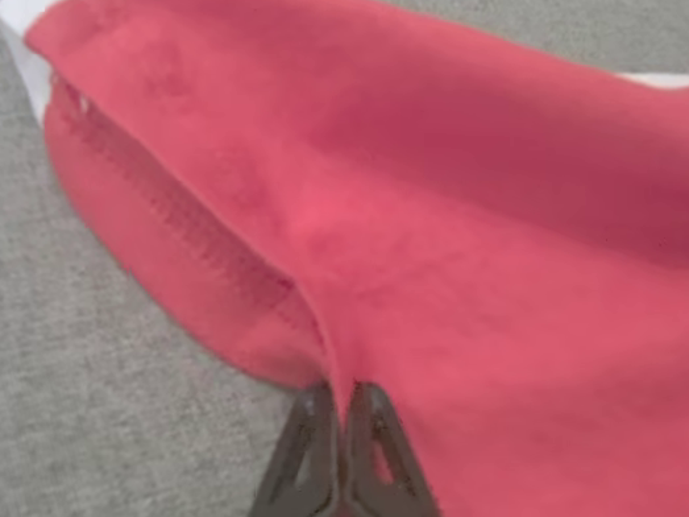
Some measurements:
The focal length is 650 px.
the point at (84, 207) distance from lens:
0.113 m
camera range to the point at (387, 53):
0.114 m
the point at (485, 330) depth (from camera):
0.111 m
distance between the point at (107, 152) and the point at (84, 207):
0.010 m
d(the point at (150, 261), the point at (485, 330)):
0.059 m
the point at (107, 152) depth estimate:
0.114 m
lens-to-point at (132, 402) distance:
0.099 m
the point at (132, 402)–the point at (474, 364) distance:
0.056 m
